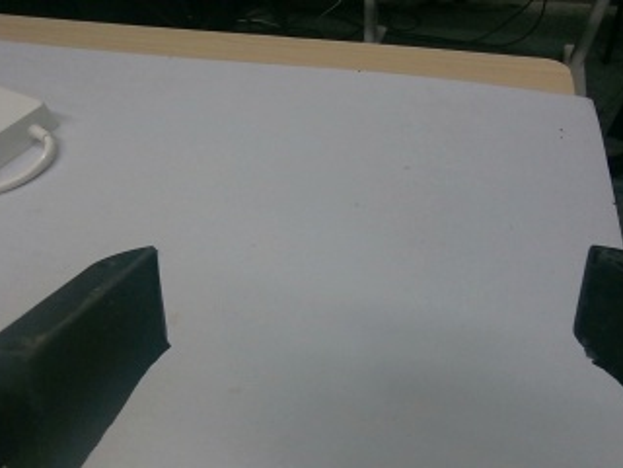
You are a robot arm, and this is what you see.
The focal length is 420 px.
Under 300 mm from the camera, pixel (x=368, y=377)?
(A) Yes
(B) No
(A)
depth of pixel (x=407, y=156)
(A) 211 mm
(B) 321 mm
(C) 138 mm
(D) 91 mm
(B)
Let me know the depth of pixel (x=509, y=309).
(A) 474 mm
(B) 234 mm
(B)
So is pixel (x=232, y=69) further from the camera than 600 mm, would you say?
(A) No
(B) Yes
(A)
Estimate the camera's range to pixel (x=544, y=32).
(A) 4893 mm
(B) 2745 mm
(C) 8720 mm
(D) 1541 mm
(D)
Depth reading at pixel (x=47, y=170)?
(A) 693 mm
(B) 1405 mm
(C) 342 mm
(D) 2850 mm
(C)
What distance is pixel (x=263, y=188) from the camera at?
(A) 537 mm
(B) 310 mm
(B)
